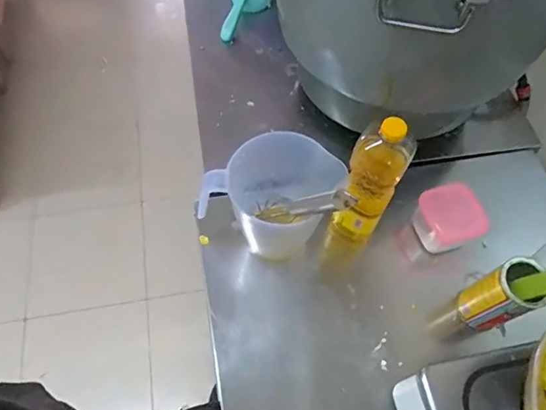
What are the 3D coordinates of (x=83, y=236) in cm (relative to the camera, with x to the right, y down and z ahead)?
(-75.6, 12.6, 182.8)

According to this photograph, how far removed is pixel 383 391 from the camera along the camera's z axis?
2.202 ft

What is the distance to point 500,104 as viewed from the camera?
97.3 cm

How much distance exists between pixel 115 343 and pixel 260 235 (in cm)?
94.8

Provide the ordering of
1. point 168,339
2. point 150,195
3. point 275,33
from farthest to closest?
point 150,195
point 168,339
point 275,33

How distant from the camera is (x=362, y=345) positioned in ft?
2.28

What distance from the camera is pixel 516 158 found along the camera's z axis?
0.87m

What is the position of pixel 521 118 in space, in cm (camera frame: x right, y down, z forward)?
(53.5, -18.7, 97.8)

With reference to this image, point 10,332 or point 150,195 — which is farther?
point 150,195

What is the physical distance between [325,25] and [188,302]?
3.361 ft

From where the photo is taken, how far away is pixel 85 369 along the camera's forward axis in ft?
4.50

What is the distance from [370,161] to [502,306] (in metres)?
0.27

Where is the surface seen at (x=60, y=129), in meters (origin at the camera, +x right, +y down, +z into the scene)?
(-0.952, -0.335, 2.056)

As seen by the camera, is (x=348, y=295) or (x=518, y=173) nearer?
(x=348, y=295)

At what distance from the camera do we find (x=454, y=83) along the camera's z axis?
0.76 m

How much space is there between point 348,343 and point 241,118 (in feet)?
1.57

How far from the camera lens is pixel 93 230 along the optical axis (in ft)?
5.99

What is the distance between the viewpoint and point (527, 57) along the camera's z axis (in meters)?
0.71

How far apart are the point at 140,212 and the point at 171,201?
133 mm

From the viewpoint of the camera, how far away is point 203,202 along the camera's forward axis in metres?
0.67

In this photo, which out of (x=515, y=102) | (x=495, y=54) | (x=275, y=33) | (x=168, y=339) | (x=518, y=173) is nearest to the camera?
(x=495, y=54)

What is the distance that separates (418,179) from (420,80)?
0.21m

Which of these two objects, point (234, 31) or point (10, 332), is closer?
point (234, 31)
